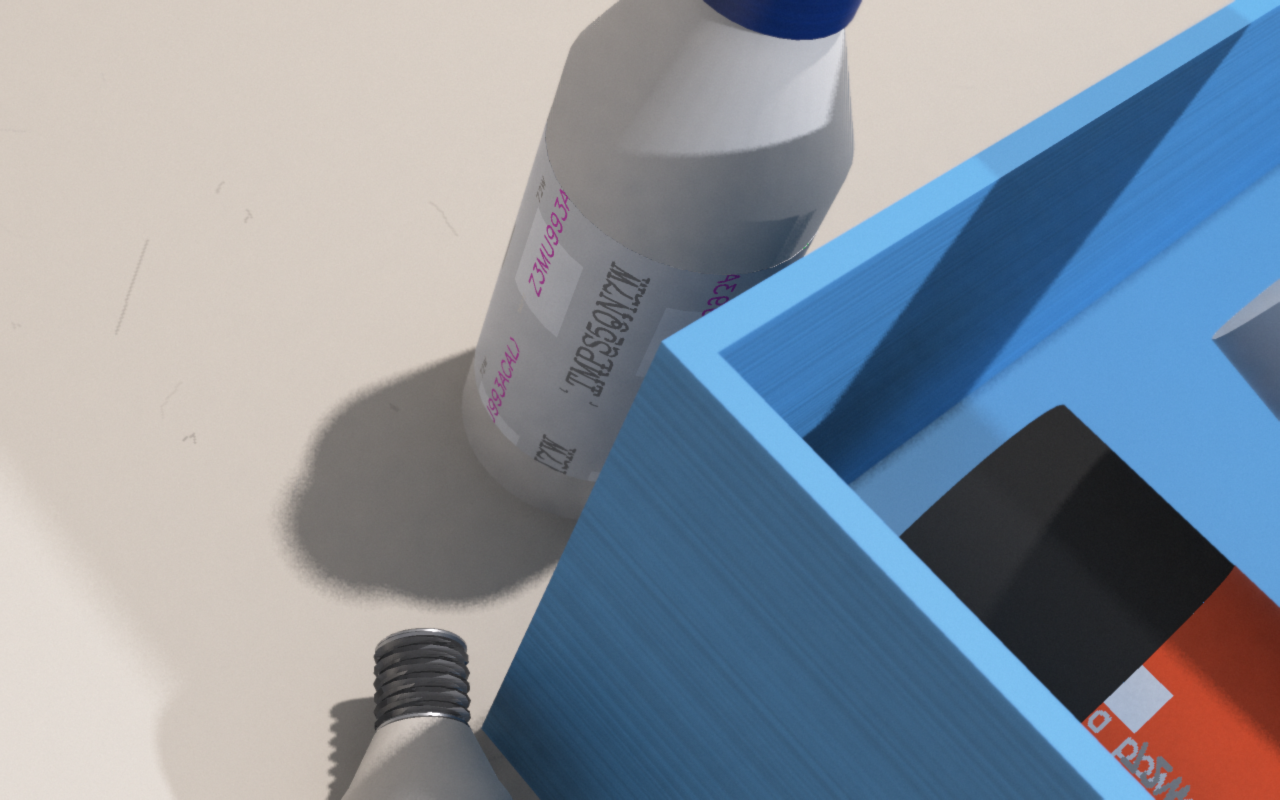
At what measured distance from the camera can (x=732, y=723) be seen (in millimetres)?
219

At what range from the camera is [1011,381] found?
0.37 metres

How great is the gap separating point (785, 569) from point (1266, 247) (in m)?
0.29

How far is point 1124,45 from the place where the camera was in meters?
0.47

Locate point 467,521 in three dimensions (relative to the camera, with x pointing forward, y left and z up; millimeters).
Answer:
(309, 35, -25)

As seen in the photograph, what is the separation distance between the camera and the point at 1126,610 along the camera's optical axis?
24.1 cm

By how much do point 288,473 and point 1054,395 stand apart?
0.18 meters

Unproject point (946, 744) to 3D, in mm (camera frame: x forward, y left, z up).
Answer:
(186, -37, -42)

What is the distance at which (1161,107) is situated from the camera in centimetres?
27.2

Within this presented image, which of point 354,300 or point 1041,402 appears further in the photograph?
point 1041,402

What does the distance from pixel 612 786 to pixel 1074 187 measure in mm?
132

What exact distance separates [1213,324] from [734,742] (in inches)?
9.40

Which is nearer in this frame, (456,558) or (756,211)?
(756,211)

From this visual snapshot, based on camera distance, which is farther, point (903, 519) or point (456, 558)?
point (903, 519)

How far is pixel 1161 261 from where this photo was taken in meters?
0.41

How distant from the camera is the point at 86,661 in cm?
27.1

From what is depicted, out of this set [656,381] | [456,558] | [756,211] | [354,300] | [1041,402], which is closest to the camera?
[656,381]

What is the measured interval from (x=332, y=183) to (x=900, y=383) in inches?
5.61

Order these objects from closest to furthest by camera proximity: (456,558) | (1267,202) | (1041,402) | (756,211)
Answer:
(756,211), (456,558), (1041,402), (1267,202)

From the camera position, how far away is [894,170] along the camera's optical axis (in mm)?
408

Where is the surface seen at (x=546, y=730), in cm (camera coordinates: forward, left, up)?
(26.4, 1.6, -5.7)

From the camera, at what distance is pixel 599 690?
0.799 feet

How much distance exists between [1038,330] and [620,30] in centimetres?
16.3
